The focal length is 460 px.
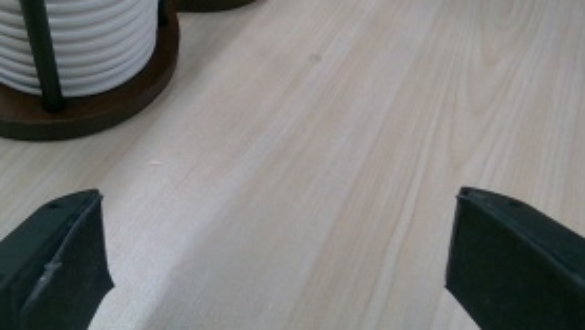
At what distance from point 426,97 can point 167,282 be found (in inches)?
6.07

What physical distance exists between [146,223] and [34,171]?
4.5 cm

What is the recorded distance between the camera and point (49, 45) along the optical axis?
134 mm

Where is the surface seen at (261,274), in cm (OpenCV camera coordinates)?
(-1.1, 3.8, 15.6)

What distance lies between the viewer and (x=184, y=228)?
158 millimetres

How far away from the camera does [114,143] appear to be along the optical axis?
169mm

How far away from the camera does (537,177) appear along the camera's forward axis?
0.722ft

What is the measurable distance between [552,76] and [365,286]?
0.591 feet

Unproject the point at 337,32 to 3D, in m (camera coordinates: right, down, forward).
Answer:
(0.022, -0.068, 0.244)

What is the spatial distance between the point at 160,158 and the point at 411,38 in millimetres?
157

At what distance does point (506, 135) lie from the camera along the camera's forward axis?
0.232 m

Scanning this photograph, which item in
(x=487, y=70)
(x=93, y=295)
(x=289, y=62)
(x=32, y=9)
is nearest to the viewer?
(x=93, y=295)

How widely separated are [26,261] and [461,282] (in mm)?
83

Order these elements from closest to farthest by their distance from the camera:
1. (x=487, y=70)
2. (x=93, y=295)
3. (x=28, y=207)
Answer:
(x=93, y=295) < (x=28, y=207) < (x=487, y=70)

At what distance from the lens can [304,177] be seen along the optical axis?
0.606ft

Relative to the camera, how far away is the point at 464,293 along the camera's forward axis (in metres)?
0.097

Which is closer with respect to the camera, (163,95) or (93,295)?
(93,295)

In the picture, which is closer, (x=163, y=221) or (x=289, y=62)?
(x=163, y=221)

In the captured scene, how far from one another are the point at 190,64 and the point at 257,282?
0.343 ft

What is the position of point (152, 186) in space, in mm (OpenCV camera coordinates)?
(-52, 8, 164)

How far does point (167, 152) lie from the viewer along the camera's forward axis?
0.570 ft

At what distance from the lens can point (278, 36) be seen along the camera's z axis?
231 mm

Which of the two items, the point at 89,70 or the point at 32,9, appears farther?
the point at 89,70
